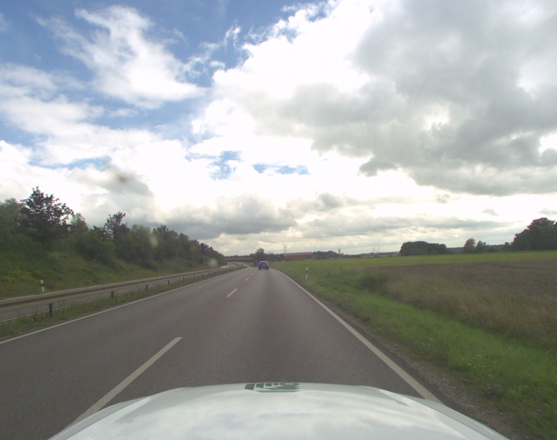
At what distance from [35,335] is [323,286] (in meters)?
12.9

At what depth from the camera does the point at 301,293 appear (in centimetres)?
1492

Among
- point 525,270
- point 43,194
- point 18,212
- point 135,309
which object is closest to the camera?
point 135,309

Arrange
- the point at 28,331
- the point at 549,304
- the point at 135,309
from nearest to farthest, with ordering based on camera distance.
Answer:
1. the point at 28,331
2. the point at 549,304
3. the point at 135,309

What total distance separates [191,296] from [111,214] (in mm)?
47793

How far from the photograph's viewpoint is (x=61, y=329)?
25.4 feet

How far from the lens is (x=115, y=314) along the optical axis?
32.0 ft

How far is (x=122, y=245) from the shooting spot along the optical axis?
54251 millimetres

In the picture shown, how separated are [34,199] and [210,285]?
25651 millimetres

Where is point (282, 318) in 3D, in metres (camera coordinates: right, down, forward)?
(0.09, 2.55, 8.46)

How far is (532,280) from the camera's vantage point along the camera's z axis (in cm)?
1245

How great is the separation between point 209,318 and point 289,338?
10.2 ft

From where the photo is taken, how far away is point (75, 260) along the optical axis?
1594 inches

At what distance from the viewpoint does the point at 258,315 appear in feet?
29.4

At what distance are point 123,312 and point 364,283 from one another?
12998 mm

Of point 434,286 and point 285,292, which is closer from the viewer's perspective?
point 434,286

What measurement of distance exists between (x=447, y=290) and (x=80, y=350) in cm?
1024

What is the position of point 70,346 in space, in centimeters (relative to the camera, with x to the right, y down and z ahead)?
(-390, 233, 586)

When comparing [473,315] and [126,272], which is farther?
[126,272]

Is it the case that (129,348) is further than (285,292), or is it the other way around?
(285,292)

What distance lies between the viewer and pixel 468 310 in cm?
906

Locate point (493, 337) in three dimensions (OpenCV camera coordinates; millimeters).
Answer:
(4427, 2399, 6778)

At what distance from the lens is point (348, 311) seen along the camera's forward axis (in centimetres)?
930
